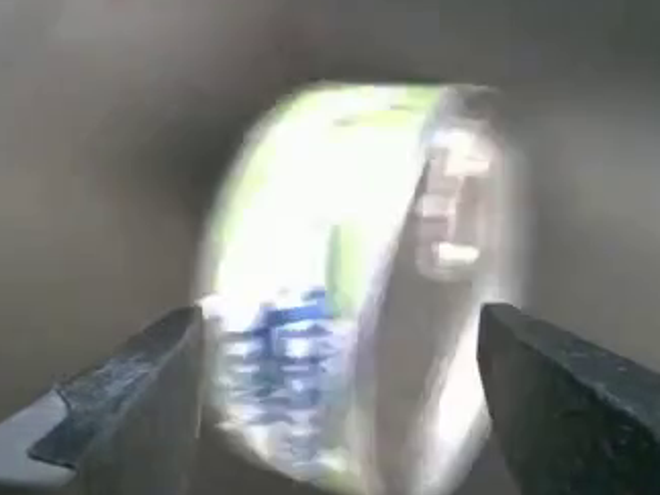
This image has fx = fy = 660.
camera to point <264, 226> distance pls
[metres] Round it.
Roughly 0.12 m.
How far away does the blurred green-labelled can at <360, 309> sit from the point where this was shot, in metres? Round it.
I'd say 0.12 m.
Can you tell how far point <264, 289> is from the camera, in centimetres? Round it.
Estimated at 12 cm.
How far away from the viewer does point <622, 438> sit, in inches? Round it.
Looks like 3 in.
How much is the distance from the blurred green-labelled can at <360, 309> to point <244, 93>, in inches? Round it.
About 3 in apart.
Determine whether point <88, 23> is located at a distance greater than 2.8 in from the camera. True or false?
True.
